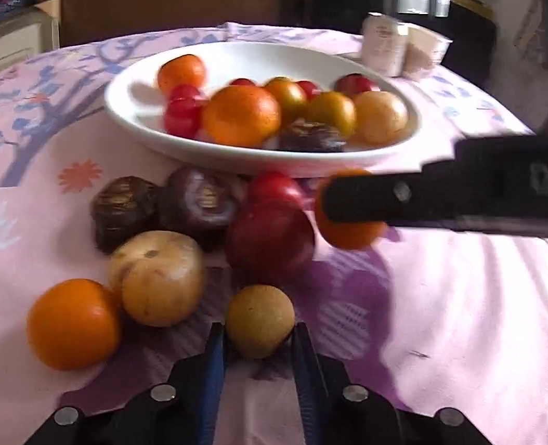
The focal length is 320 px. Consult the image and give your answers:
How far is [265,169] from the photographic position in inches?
6.45

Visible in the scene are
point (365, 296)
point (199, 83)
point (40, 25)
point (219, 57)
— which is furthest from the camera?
point (40, 25)

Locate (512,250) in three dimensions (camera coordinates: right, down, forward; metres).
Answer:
(0.176, 0.015, 0.187)

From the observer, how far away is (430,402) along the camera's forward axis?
0.112m

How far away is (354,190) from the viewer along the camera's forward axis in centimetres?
11.4

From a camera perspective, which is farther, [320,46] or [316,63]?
[320,46]

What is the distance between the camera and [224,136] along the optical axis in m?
0.183

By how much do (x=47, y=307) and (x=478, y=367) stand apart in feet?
0.631

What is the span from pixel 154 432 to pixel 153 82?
283mm

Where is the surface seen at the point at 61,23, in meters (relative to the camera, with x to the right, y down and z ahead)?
(-0.703, -0.710, 0.757)

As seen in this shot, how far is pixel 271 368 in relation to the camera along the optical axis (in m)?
0.118

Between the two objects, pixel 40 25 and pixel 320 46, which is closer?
pixel 320 46

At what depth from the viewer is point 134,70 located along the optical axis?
24.9 cm

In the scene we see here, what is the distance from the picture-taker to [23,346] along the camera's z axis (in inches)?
4.07

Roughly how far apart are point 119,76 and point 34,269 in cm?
17.9

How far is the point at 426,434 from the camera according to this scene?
2.36 inches

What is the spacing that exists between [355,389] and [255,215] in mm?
83

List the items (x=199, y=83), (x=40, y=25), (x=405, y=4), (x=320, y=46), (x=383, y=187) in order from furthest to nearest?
1. (x=405, y=4)
2. (x=40, y=25)
3. (x=320, y=46)
4. (x=199, y=83)
5. (x=383, y=187)

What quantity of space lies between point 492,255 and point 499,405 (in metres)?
0.105

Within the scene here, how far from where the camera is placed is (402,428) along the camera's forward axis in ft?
0.207

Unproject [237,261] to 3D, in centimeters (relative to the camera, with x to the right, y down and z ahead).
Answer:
(-1.5, 1.7, 13.6)

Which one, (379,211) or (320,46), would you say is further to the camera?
(320,46)

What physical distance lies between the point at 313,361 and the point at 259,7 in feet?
3.865
